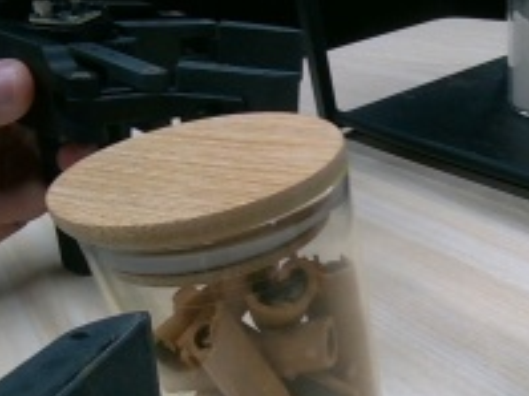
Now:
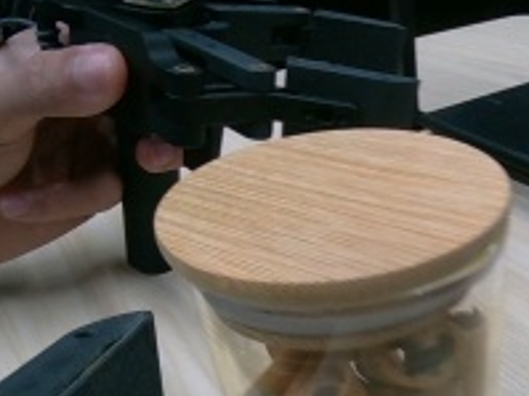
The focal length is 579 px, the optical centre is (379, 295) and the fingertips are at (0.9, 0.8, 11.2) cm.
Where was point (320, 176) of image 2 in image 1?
[190, 151]
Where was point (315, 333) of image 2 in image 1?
[180, 271]
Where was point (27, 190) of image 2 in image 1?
out of view
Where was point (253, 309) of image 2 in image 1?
[124, 253]
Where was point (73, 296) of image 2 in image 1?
[12, 301]
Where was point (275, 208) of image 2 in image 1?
[147, 177]
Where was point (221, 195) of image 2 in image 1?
[106, 172]
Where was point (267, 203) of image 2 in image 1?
[142, 174]
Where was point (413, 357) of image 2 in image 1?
[275, 292]
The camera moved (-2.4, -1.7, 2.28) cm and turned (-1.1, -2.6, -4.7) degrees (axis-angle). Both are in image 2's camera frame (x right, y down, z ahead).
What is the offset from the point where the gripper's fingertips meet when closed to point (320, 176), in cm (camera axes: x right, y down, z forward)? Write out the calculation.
Match in image 1: (190, 151)
Lens distortion: small
With the camera's turn undone = (190, 151) rotated by (1.1, 2.6, 4.7) degrees = (230, 127)
Shift in x = 230 - 320 = -90 px
Pixels from centre = 230 - 379 = -149 px
Depth = (focal length * move right - pixels from centre * move ahead) / shift = (579 * (-2.4) - (-149) * 2.28) / (-90) = (-1389.6 - (-339.72)) / (-90) = -1049.88 / (-90) = 11.7 cm
Right of the camera = (x - centre x) * depth / focal length = (320 - 379) * 11.7 / 579 = -1.2 cm
Down from the camera = (y - centre y) * depth / focal length = (176 - 295) * 11.7 / 579 = -2.4 cm
Offset = (right, down, depth) - fingertips = (-1.2, -2.4, 11.7) - (0.9, 0.8, 11.2) = (-2.1, -3.2, 0.5) cm
Between the fingers? no
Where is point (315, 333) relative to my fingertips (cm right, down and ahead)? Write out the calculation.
Match in image 1: (180, 271)
Lens distortion: small
With the camera's turn undone = (180, 271) rotated by (1.1, 2.6, 4.7) degrees = (212, 245)
Shift in x = 212 - 315 = -103 px
Pixels from centre = 212 - 379 = -167 px
Depth = (focal length * move right - pixels from centre * move ahead) / shift = (579 * (-2.4) - (-167) * 2.28) / (-103) = (-1389.6 - (-380.76)) / (-103) = -1008.84 / (-103) = 9.8 cm
Right of the camera = (x - centre x) * depth / focal length = (315 - 379) * 9.8 / 579 = -1.1 cm
Down from the camera = (y - centre y) * depth / focal length = (333 - 295) * 9.8 / 579 = 0.6 cm
Offset = (right, down, depth) - fingertips = (-1.1, 0.6, 9.8) - (0.9, 0.8, 11.2) = (-2.0, -0.2, -1.4) cm
Between the fingers? yes
